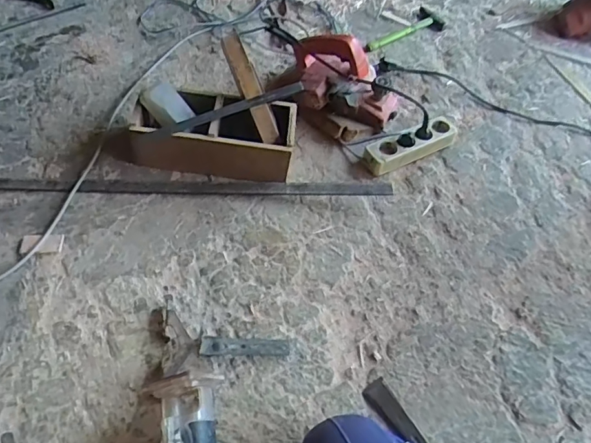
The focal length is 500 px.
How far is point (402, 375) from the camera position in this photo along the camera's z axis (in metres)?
0.783

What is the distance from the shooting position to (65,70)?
1078 millimetres

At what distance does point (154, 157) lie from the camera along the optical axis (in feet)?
3.052

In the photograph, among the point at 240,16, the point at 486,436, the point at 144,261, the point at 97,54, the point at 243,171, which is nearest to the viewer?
the point at 486,436

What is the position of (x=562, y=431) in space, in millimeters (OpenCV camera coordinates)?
(389, 307, 753)

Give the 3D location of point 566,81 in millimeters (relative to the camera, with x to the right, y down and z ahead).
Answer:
(645, -334, 1231)

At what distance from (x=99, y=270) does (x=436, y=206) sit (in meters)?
0.632

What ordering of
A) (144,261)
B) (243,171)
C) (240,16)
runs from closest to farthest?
1. (144,261)
2. (243,171)
3. (240,16)

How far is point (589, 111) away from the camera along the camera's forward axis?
46.15 inches

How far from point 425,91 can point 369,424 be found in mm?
807

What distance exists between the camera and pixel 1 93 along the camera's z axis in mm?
1027

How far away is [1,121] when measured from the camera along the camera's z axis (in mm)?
984

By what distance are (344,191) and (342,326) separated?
0.843 feet

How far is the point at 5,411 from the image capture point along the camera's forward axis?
67.3 centimetres

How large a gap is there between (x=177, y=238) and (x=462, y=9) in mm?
1020

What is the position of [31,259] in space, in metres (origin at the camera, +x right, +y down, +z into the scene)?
(-0.438, 0.064, 0.801)

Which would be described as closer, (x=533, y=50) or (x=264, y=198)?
(x=264, y=198)

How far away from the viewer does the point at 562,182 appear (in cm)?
104.2

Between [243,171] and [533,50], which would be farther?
[533,50]

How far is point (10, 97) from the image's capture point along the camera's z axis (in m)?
1.025

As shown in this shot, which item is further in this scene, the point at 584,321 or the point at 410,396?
the point at 584,321

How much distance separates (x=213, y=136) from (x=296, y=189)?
181 millimetres

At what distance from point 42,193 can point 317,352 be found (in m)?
0.571
